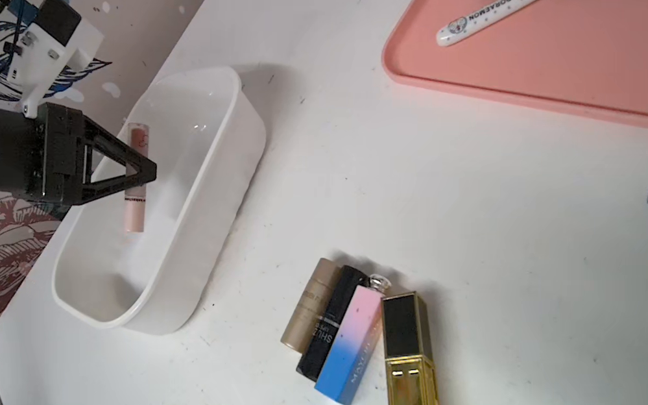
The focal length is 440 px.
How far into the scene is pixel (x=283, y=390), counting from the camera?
~30.0 cm.
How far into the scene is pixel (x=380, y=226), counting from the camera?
~32.7 cm.
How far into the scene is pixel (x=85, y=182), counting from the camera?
~32.8 cm.
